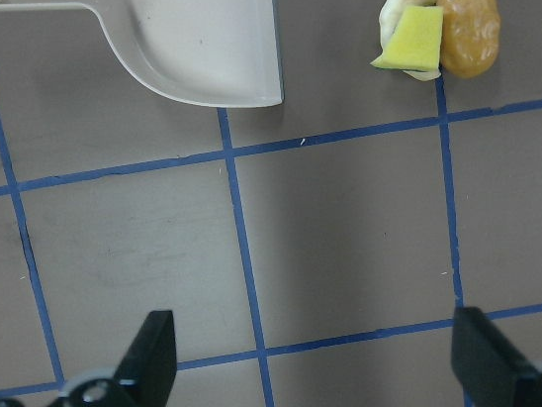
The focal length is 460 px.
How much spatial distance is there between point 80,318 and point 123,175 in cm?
17.3

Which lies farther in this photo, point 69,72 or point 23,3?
point 69,72

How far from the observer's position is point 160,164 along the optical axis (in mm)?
507

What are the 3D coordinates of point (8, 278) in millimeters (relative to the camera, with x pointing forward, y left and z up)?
(524, 295, -84)

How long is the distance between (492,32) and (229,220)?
0.33 m

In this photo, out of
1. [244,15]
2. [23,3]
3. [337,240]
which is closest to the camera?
[23,3]

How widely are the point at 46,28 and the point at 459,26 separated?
41.6cm

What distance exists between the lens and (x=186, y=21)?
48.1 centimetres

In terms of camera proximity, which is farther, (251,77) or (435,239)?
(435,239)

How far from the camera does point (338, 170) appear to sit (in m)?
0.51

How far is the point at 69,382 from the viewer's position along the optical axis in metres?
0.55

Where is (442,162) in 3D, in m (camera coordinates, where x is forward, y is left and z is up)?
(0.513, -0.192, 0.045)

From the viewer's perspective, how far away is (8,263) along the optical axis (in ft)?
1.71

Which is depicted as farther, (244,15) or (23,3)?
(244,15)

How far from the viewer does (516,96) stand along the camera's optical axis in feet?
1.65

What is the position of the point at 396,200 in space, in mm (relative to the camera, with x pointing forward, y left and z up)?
(518, -141, 3)

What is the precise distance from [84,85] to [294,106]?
8.80 inches

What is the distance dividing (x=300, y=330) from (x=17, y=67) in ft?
1.38

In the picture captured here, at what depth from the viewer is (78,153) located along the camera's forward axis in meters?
0.50

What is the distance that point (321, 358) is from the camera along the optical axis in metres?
0.55

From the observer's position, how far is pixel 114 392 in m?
0.10

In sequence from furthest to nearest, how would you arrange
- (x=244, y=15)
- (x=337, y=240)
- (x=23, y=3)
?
1. (x=337, y=240)
2. (x=244, y=15)
3. (x=23, y=3)

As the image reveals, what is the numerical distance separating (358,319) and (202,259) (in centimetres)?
19.4
